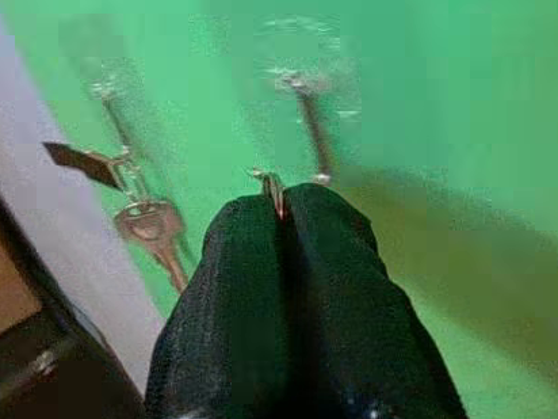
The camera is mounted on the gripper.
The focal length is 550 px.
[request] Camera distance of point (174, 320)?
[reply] That's 7.2cm.
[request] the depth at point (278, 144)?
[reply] It's 12.5cm away.
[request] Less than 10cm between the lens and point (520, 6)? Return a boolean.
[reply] True
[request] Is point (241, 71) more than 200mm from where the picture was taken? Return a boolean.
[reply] False
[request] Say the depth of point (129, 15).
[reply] Roughly 14.3cm.
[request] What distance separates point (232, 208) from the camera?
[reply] Roughly 9.4cm.
